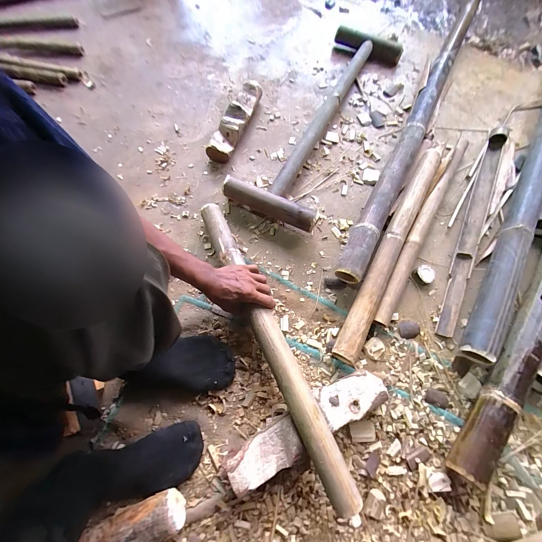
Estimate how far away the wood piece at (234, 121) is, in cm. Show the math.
Edge pixels: (257, 81), (213, 161)
Actual size ≈ 28.4 cm
Apparent size = √((257 − 213)² + (161 − 81)²) = 91 px
Focal length ≈ 240 px
Depth = focal length × actual size / apparent size = 240 × 28.4 / 91 = 74.9 cm
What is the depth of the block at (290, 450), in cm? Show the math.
Edge pixels: (228, 480), (377, 377)
Actual size ≈ 35.6 cm
Apparent size = √((377 − 228)² + (480 − 377)²) = 181 px
Depth = focal length × actual size / apparent size = 240 × 35.6 / 181 = 47.2 cm
